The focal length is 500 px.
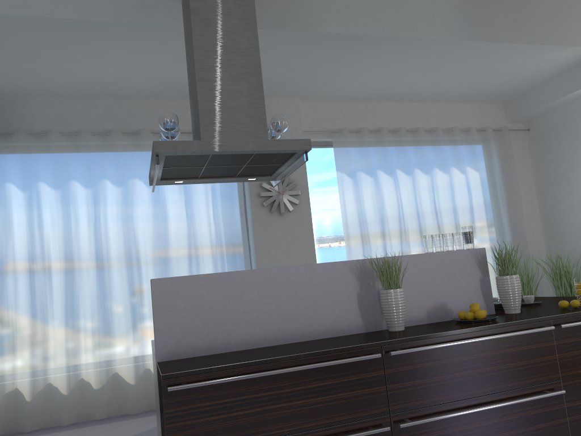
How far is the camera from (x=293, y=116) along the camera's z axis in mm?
6303

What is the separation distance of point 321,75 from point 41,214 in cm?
344

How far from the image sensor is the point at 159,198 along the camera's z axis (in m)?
5.75

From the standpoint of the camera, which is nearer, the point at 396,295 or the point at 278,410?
the point at 278,410

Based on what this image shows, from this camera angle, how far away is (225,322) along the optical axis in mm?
2837

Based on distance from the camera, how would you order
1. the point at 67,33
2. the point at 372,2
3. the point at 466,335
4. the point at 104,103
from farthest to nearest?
1. the point at 104,103
2. the point at 67,33
3. the point at 372,2
4. the point at 466,335

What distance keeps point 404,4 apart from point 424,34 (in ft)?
1.95

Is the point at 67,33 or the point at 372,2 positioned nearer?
the point at 372,2

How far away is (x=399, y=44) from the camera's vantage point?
517 cm

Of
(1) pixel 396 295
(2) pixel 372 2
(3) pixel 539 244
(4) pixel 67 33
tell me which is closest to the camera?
(1) pixel 396 295

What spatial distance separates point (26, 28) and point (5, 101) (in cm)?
164

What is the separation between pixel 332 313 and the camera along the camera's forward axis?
9.95 ft

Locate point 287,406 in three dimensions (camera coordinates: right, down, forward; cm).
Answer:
(-1, 90, 240)

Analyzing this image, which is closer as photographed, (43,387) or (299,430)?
(299,430)

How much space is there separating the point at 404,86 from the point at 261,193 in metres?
2.28

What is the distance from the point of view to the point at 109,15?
140 inches

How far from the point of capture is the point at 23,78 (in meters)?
5.05

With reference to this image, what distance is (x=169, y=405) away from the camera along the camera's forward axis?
2.24m

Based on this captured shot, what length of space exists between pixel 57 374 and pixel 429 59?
5.22 m

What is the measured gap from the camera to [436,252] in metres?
3.31

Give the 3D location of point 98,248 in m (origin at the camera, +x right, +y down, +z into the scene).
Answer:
(-2.08, 0.33, 5.45)

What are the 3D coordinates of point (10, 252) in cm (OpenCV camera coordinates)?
(-291, 36, 524)

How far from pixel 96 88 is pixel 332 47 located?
8.48ft
